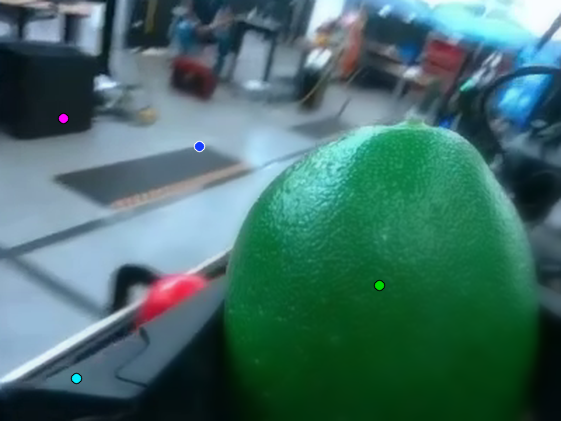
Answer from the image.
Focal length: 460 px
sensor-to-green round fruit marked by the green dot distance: 0.2 ft
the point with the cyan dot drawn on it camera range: 0.2 ft
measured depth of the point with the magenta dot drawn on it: 11.2 ft
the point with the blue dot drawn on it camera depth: 13.1 ft
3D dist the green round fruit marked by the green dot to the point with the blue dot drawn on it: 13.2 ft
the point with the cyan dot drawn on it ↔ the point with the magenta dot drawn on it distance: 12.3 ft
